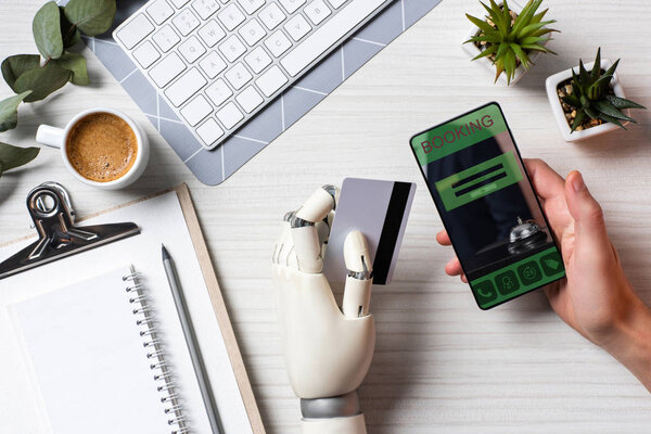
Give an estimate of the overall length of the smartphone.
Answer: I'd guess 0.147 meters.
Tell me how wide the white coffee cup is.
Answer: Approximately 0.062 meters.
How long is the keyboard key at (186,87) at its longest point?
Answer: around 0.034 meters
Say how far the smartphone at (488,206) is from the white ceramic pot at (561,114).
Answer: About 0.094 meters, straight-line.
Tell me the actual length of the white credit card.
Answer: My estimate is 0.085 meters.
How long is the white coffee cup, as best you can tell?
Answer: It's 0.090 meters long.
